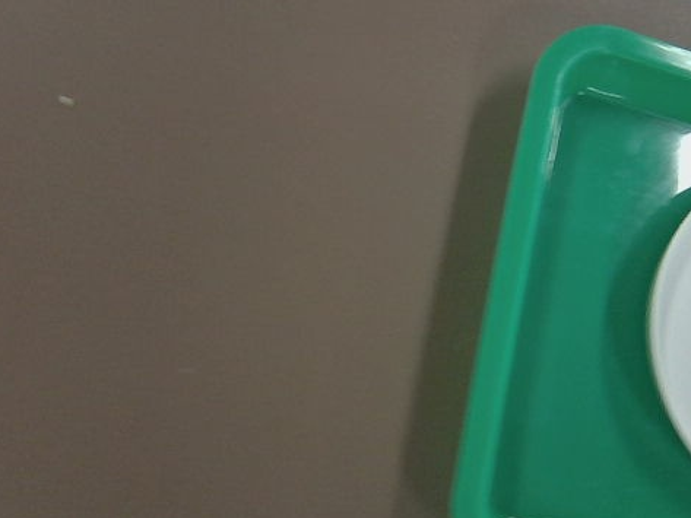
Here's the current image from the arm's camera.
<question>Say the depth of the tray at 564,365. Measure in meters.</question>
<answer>About 0.323 meters</answer>
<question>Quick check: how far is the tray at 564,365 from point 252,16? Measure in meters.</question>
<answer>About 0.215 meters</answer>
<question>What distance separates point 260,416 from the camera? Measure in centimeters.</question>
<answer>About 32.1 centimeters</answer>
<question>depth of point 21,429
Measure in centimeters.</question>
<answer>About 31.4 centimeters</answer>
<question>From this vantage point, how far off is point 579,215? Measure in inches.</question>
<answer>About 12.9 inches</answer>
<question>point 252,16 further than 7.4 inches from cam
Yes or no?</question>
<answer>Yes</answer>
